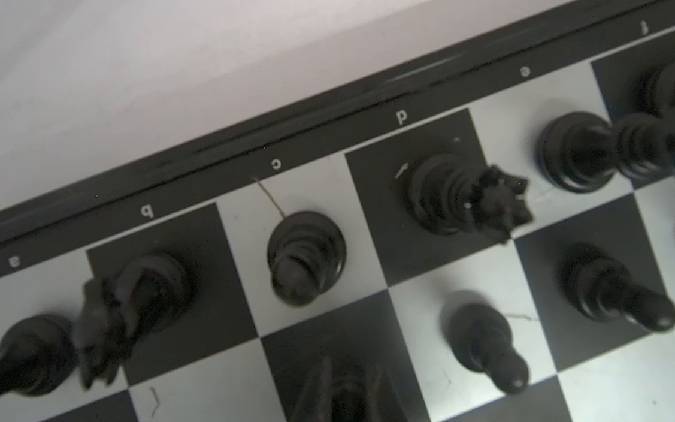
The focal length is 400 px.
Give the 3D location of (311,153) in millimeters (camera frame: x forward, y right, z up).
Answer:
(107, -7, 15)

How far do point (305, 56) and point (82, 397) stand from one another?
4.20 inches

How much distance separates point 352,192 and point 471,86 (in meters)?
0.042

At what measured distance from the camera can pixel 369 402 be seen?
0.084 meters

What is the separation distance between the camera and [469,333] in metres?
0.104

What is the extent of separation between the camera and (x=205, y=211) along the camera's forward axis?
108 mm

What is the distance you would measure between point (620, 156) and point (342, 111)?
2.49 inches

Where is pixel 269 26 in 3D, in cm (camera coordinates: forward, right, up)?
(12.3, -2.1, 5.5)

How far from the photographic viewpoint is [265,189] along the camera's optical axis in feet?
0.353

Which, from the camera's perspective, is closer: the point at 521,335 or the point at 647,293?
the point at 647,293

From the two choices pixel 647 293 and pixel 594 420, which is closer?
pixel 647 293

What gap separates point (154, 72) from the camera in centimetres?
12.4

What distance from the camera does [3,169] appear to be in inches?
5.01

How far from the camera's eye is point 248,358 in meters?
0.111

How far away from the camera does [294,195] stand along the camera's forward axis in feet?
0.353

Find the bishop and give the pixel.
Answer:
(306, 254)

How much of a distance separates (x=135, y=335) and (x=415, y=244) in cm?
6.8
